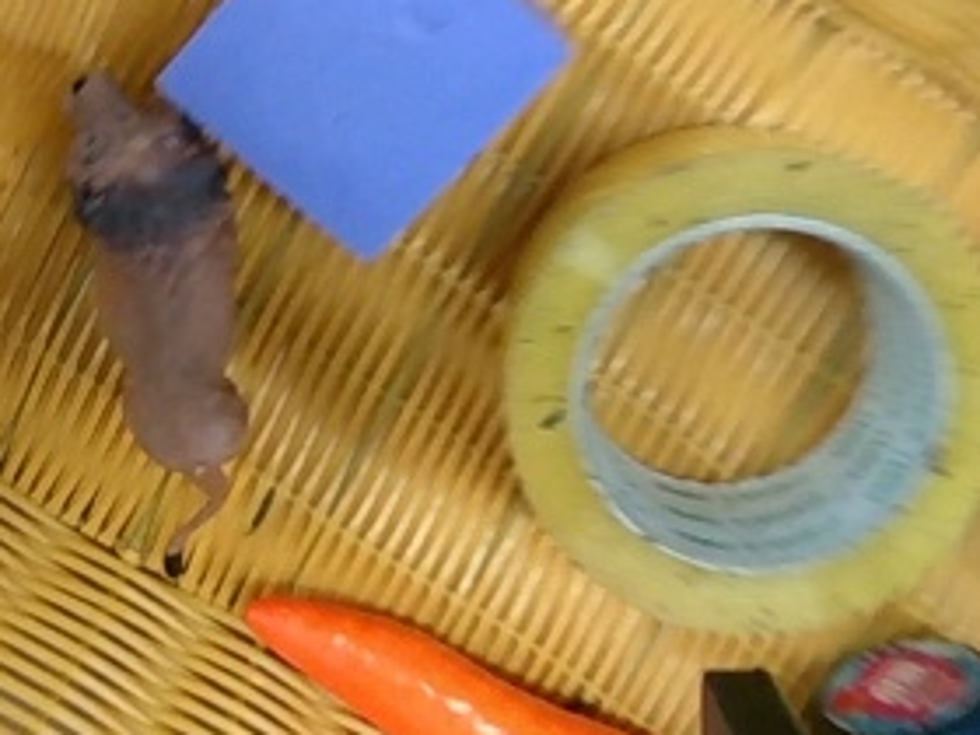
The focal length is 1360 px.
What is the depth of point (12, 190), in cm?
33.8
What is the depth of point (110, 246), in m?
0.281
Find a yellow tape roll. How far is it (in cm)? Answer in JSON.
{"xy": [803, 544], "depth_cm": 30.9}
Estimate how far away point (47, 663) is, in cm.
32.0
